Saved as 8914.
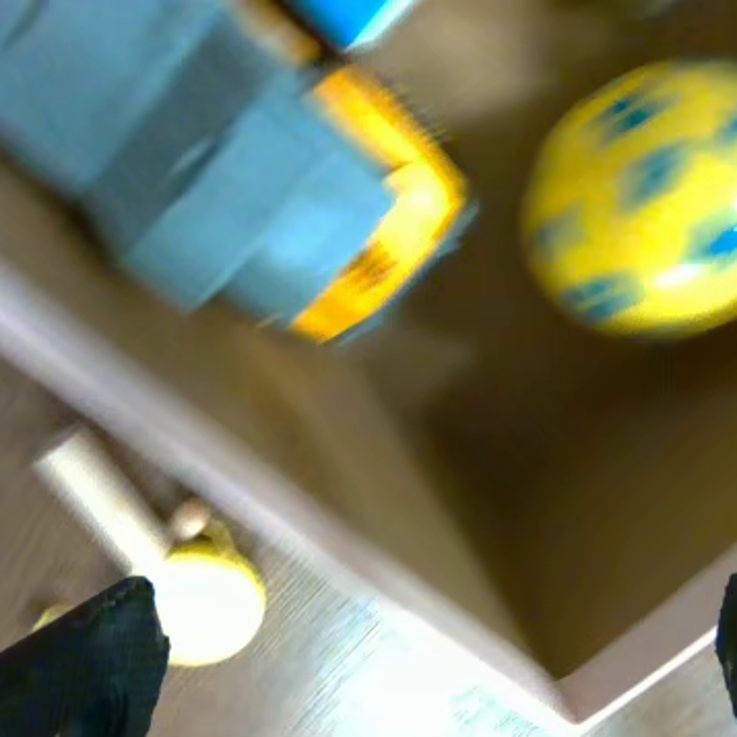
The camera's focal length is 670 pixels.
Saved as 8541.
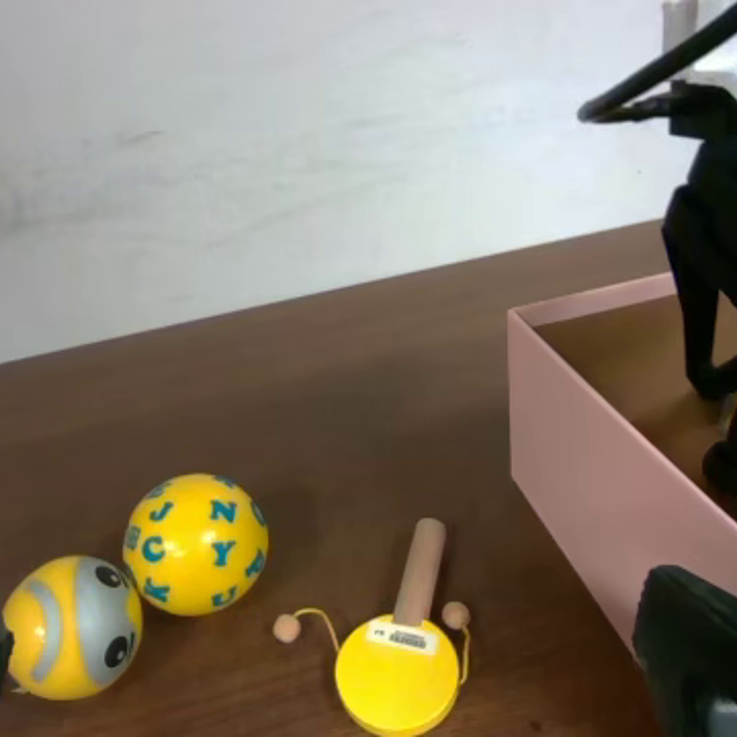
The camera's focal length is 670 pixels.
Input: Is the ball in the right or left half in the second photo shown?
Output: Left.
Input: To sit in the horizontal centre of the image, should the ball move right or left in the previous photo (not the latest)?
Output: Left.
